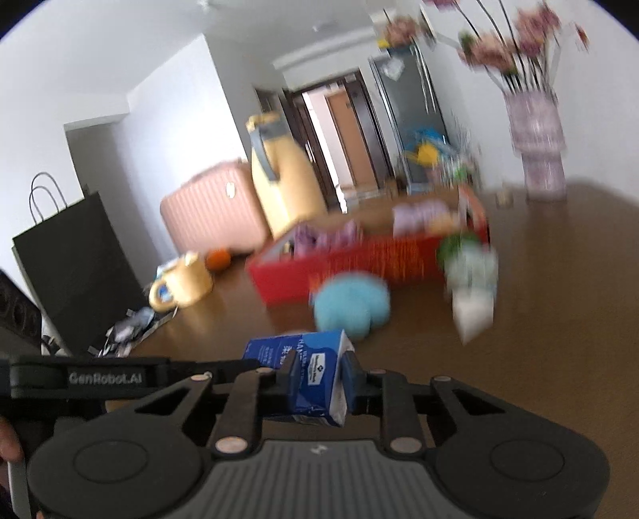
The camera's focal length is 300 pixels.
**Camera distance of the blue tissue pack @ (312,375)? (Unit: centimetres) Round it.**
13

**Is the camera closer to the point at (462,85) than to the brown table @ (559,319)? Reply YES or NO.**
NO

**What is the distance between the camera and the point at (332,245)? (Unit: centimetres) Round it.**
47

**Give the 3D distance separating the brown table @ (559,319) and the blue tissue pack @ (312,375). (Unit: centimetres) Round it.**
24

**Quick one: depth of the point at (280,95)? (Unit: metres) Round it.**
3.63

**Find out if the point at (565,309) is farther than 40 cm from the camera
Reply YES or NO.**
NO

